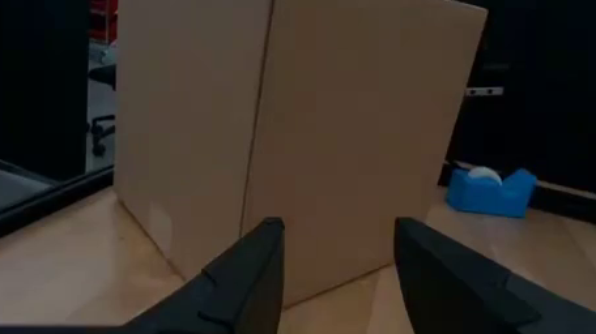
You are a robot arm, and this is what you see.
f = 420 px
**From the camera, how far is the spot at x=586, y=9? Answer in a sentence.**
From the viewpoint of this photo, the spot at x=586, y=9 is 80.2 cm away.

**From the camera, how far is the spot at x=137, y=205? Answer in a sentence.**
From the viewpoint of this photo, the spot at x=137, y=205 is 44.3 cm away.

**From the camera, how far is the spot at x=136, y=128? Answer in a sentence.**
From the viewpoint of this photo, the spot at x=136, y=128 is 40.2 cm away.

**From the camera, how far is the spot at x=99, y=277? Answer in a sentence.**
From the viewpoint of this photo, the spot at x=99, y=277 is 36.8 cm away.

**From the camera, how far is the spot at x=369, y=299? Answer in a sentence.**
From the viewpoint of this photo, the spot at x=369, y=299 is 39.9 cm away.

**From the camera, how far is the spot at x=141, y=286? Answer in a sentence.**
From the viewpoint of this photo, the spot at x=141, y=286 is 36.5 cm away.

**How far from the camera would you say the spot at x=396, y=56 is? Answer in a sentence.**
Relative to the camera, the spot at x=396, y=56 sits at a depth of 30.9 cm.

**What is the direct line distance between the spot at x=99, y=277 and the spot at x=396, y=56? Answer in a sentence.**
The estimated distance from the spot at x=396, y=56 to the spot at x=99, y=277 is 30.8 cm.

